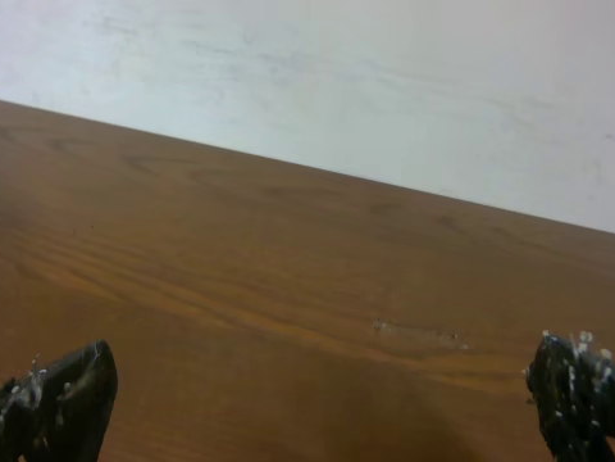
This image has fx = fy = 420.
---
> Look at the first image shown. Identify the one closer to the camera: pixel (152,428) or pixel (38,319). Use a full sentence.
Between pixel (152,428) and pixel (38,319), the lens is nearest to pixel (152,428).
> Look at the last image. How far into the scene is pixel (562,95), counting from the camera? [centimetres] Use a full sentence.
Seen from the camera, pixel (562,95) lies at a depth of 51.1 centimetres.
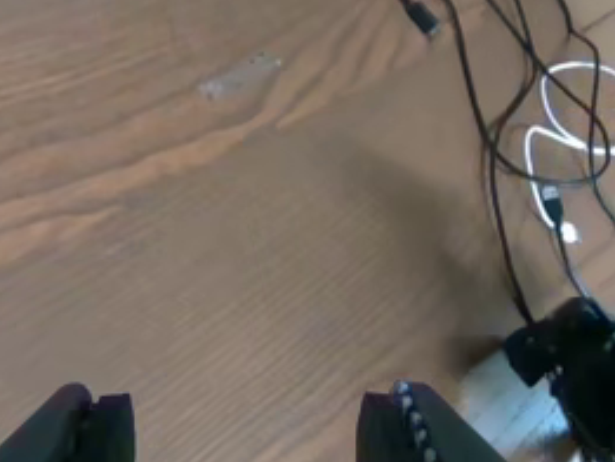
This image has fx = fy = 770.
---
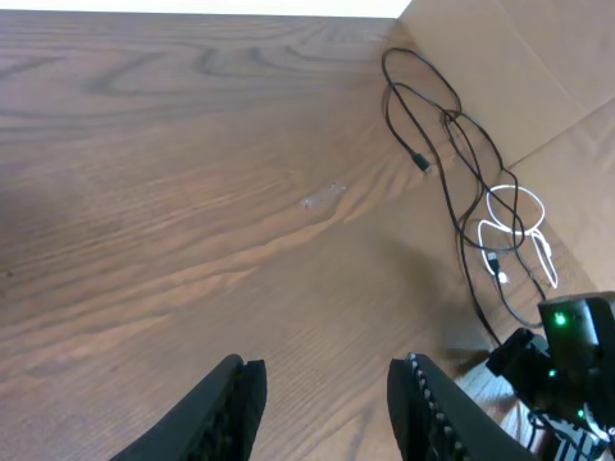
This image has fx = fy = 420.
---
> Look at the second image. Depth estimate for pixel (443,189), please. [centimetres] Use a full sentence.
The depth of pixel (443,189) is 60.8 centimetres.
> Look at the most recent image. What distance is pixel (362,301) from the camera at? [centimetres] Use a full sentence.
The photo places pixel (362,301) at a depth of 48.4 centimetres.
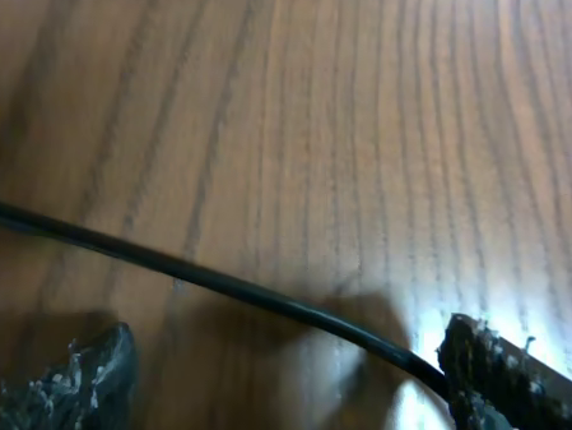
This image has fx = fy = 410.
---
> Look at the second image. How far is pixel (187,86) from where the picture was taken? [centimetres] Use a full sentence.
The z-distance from the camera to pixel (187,86) is 48.7 centimetres.
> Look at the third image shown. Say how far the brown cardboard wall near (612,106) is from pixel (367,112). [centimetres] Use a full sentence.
Going straight from the brown cardboard wall near (612,106) to pixel (367,112) covers 42.8 centimetres.
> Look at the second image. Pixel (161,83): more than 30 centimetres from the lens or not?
Yes
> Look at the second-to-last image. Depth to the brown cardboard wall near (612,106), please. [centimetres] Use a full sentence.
In camera coordinates, the brown cardboard wall near (612,106) has a depth of 68.3 centimetres.
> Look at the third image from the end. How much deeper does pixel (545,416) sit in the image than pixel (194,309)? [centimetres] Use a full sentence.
The difference in camera distance, pixel (545,416) minus pixel (194,309), is 14.9 centimetres.
